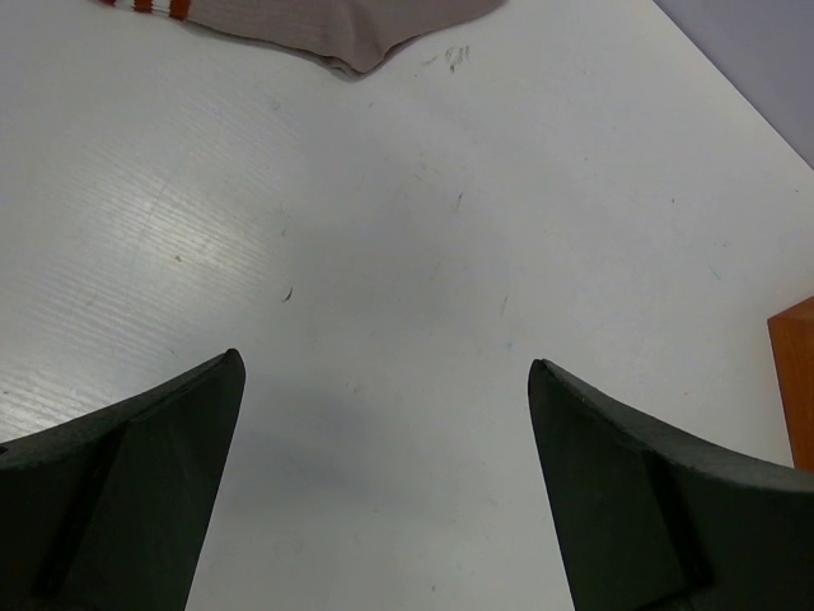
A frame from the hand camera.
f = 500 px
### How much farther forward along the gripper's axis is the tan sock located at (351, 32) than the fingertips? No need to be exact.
27 centimeters

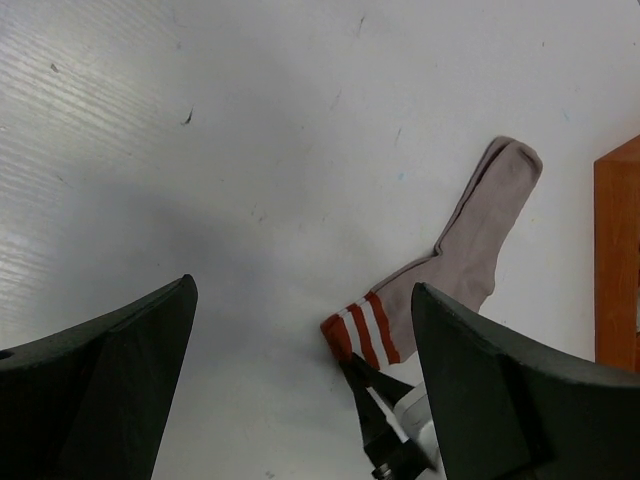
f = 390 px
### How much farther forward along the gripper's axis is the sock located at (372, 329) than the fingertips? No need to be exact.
8 centimeters

